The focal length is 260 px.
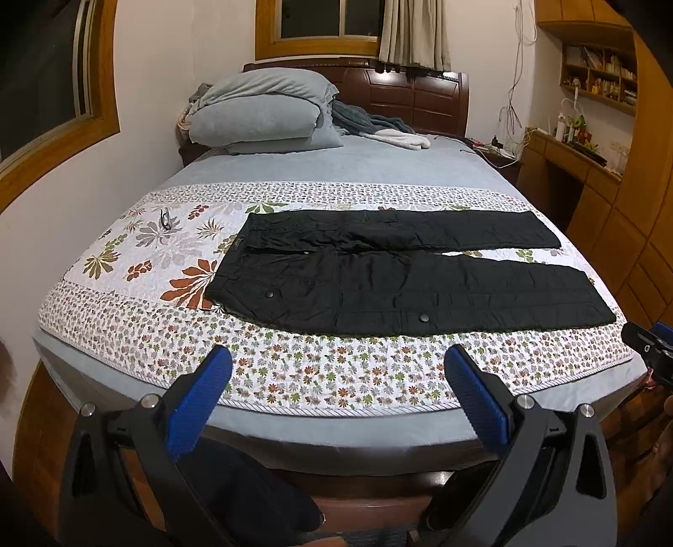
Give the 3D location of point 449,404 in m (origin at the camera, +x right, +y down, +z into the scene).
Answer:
(0.161, 0.184, 0.318)

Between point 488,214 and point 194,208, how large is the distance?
3.176 feet

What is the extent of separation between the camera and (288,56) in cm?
148.8

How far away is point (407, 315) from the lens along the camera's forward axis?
0.428 metres

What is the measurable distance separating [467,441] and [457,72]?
2343 mm

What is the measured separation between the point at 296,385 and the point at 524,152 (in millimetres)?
2641

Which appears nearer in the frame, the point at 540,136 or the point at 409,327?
the point at 409,327

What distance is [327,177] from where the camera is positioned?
3.110 ft

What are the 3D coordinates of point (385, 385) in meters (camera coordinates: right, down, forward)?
(0.066, 0.155, 0.345)

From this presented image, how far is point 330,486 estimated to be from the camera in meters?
0.570

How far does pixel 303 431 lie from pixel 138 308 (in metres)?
0.396

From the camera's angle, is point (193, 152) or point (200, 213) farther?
point (193, 152)

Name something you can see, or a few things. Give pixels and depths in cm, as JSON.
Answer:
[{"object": "bed", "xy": [349, 164], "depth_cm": 106.2}, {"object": "waistband", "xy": [231, 261], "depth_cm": 53.1}, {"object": "black pants", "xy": [404, 273], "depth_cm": 50.9}, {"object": "floral quilt", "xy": [295, 378], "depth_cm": 35.2}]

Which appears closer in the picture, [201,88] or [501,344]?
[501,344]

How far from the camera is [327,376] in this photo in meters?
0.355

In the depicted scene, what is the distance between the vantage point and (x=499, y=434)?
6.1 cm

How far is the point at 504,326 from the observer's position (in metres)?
0.401

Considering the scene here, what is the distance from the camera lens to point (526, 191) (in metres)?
1.829
